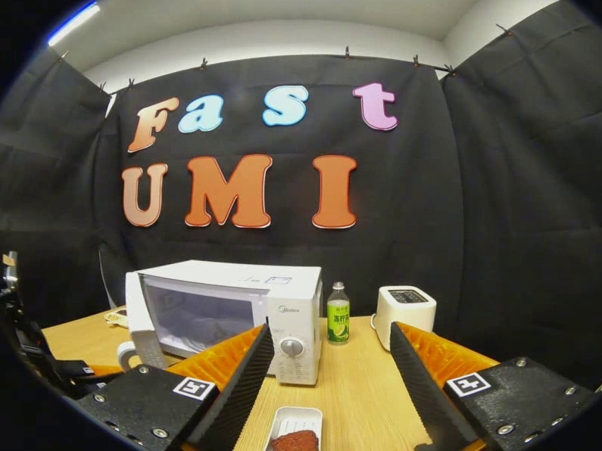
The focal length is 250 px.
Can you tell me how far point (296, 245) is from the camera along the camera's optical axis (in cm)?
87.5

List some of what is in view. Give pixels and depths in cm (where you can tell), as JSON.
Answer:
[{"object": "microwave", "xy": [266, 303], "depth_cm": 42.3}, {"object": "round grey-white dial", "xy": [291, 347], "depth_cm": 37.3}, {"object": "shallow rectangular white tray", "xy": [288, 424]}, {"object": "pale wood-grain table", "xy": [357, 402]}, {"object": "small green-labelled bottle", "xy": [338, 313], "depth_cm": 59.3}]

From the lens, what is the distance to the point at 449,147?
2.753 feet

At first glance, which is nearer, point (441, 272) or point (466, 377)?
point (466, 377)

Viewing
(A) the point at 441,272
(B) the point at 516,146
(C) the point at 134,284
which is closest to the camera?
(C) the point at 134,284

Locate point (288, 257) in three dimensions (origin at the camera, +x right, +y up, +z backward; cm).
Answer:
(-4.9, -13.4, -87.5)

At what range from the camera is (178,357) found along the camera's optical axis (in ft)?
1.54

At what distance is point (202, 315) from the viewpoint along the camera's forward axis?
0.68 m

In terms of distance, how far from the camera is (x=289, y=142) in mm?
890

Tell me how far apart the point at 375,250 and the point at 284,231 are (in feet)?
1.13

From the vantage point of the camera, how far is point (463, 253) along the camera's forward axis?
80.3 centimetres

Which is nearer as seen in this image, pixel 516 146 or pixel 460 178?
pixel 516 146

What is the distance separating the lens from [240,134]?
0.89 meters

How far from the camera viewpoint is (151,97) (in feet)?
2.76

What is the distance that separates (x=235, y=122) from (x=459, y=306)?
1.28 metres

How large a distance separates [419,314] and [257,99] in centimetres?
106.1

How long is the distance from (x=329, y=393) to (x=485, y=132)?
112.4cm

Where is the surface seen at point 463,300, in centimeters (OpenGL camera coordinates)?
(63.3, -35.2, -75.2)
